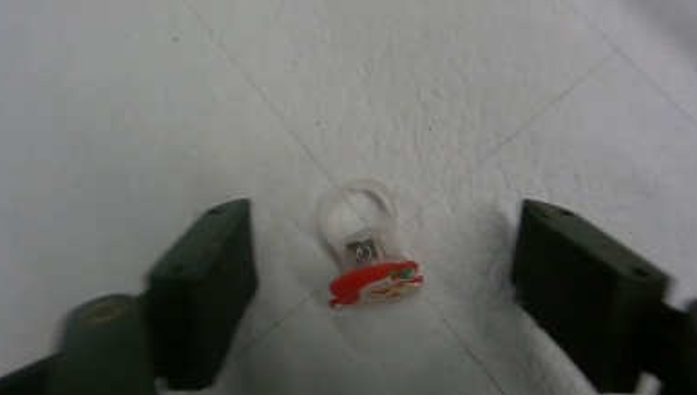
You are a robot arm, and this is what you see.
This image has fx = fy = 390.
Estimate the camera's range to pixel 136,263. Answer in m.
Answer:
0.106 m.
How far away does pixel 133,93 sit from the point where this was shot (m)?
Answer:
0.117 m.
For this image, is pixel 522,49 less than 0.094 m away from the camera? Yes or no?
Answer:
No.
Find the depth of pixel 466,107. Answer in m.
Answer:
0.116 m.
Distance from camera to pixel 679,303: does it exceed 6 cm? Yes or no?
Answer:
Yes.
